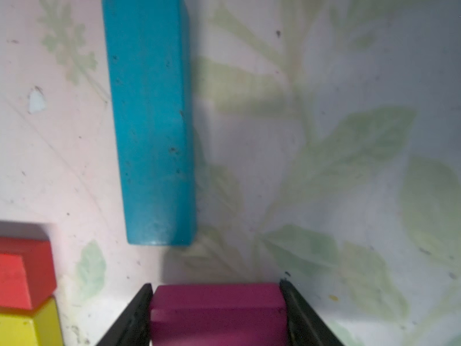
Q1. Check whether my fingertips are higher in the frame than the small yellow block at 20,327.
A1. Yep.

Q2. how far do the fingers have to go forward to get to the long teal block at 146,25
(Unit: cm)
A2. ~2.2 centimeters.

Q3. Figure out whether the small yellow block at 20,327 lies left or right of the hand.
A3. Left.

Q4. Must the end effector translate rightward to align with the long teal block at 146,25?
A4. Nope.

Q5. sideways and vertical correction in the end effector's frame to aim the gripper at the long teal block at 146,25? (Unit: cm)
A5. 2.4 centimeters left, 10.2 centimeters up.

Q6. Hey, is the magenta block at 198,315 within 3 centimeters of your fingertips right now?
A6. Yep.

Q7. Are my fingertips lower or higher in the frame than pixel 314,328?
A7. Higher.

